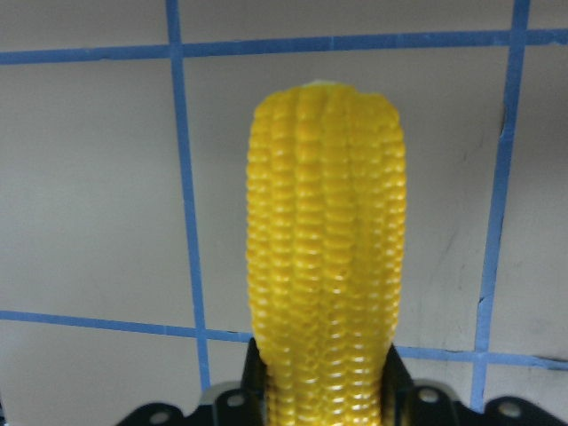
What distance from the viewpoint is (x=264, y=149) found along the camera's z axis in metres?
0.123

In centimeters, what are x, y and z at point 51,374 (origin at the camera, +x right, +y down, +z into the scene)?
(-24.2, 16.6, 41.8)

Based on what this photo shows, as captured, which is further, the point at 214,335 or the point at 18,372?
the point at 18,372

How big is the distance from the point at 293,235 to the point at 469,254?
23.4 cm

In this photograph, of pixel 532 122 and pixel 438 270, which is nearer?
pixel 532 122

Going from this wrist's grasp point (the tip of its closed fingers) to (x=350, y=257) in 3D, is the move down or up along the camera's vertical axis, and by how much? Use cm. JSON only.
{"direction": "up", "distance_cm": 4.5}

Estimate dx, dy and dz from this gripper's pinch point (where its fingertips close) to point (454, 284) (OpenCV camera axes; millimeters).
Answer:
(118, -3, 158)

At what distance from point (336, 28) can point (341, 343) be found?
23.2 centimetres

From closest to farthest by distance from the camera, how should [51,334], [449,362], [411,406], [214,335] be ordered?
[411,406] → [449,362] → [214,335] → [51,334]

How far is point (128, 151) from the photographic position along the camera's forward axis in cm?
33.7

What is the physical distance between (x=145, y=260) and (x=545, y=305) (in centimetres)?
32.7

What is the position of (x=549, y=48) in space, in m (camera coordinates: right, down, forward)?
(0.170, -0.107, 0.265)

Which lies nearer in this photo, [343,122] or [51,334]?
[343,122]

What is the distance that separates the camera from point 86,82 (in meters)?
0.328

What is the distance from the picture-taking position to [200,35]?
30.2 cm

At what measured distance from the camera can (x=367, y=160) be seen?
4.60 inches

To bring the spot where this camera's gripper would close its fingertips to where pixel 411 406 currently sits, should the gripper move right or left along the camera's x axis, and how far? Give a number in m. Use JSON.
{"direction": "right", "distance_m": 0.021}

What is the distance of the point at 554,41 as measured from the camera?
264mm

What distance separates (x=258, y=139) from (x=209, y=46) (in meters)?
0.211

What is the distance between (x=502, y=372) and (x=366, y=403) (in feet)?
0.845

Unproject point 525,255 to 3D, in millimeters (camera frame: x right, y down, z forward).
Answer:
(176, 32, 303)

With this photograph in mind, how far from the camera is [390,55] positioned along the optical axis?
0.283 m

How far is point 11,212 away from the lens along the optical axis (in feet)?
1.226

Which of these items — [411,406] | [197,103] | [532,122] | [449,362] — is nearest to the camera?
[411,406]

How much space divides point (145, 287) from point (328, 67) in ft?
0.805

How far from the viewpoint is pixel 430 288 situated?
0.323 metres

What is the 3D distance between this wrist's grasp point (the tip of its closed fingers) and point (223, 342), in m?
0.229
